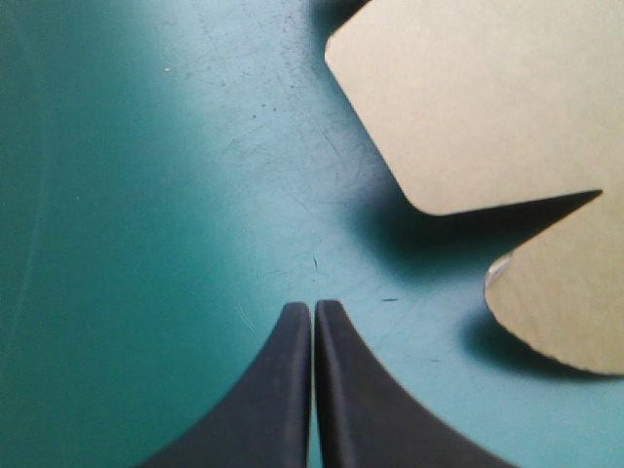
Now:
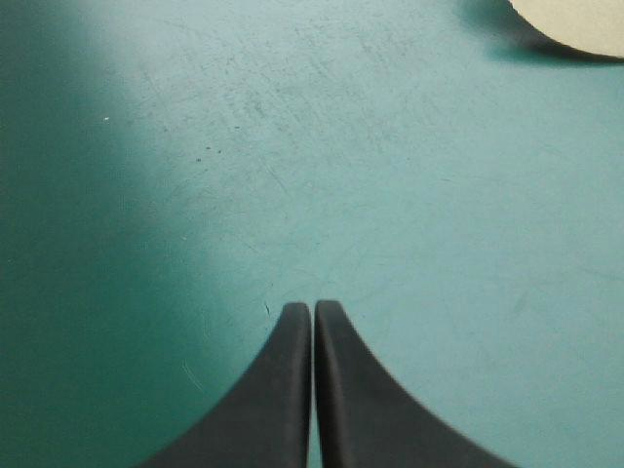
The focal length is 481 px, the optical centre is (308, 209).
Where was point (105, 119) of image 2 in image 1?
[166, 70]
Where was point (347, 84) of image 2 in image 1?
hidden
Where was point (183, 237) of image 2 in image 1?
[238, 189]
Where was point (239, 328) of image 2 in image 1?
[288, 277]
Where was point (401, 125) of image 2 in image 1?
hidden
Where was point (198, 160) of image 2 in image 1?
[254, 116]
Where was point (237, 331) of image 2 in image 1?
[286, 280]
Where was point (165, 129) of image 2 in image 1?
[223, 83]
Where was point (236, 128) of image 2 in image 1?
[291, 87]
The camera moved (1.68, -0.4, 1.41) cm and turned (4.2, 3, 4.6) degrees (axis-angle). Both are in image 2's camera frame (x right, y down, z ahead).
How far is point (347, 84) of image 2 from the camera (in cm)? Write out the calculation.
Match in image 1: hidden, so can't triangulate
Depth by eye ≈ 40.8 cm
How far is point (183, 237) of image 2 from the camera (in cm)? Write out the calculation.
Match in image 1: (238, 189)
Lens distortion: small
Without the rotation = (238, 189) rotated by (-4.2, -3, -4.6) degrees = (212, 231)
Parallax in x = 212 - 183 = 29 px
Pixels from centre = 212 - 308 = -96 px
Depth = (focal length · move right - pixels from centre · move ahead) / parallax = (481 · 1.68 - (-96) · 1.41) / 29 = (808.08 - (-135.36)) / 29 = 943.44 / 29 = 32.5 cm
